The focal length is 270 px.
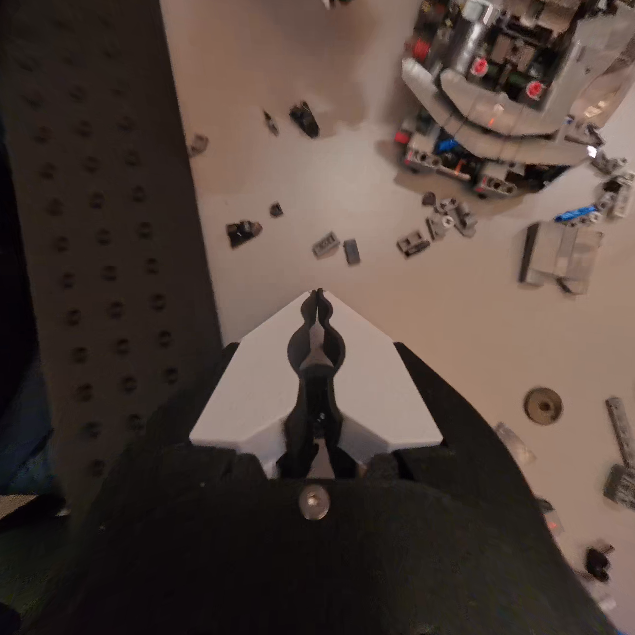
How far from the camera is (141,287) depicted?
6.05 inches

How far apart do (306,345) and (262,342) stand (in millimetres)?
20

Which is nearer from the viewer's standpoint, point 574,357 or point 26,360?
point 574,357

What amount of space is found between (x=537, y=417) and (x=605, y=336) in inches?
2.87

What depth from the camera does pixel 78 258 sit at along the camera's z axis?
153mm

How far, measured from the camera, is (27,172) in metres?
0.154

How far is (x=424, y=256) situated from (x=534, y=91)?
99mm

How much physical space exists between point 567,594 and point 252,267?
0.175 meters

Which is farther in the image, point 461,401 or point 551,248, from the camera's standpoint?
point 551,248

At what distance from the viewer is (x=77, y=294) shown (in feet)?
0.499

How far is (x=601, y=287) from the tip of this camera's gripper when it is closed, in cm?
19.3

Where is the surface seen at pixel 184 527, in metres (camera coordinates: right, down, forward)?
(-0.023, 0.036, 0.046)

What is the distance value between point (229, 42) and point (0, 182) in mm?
193

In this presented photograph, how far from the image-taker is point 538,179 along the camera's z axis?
17.3 cm

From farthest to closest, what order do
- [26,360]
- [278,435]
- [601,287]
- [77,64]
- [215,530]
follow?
[26,360]
[601,287]
[77,64]
[278,435]
[215,530]

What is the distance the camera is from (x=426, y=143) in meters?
0.165

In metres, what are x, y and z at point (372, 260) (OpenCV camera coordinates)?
(0.037, -0.038, 0.178)

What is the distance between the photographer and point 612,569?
0.559 ft

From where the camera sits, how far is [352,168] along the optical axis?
18.1 cm

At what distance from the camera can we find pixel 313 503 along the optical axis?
0.052m

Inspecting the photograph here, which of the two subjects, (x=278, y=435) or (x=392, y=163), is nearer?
(x=278, y=435)

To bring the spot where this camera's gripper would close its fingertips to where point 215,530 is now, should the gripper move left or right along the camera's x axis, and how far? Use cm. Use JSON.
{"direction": "left", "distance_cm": 1.8}

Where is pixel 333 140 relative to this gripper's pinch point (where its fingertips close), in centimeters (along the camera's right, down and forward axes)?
(1.0, -10.5, 2.8)

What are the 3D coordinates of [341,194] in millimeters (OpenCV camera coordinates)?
(16, -83, 180)

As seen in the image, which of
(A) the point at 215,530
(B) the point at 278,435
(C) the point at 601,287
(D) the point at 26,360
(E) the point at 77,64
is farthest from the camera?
(D) the point at 26,360

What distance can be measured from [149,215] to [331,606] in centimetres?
18.5

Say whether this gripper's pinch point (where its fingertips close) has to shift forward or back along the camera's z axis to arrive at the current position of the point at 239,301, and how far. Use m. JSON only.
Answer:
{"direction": "forward", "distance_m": 0.023}
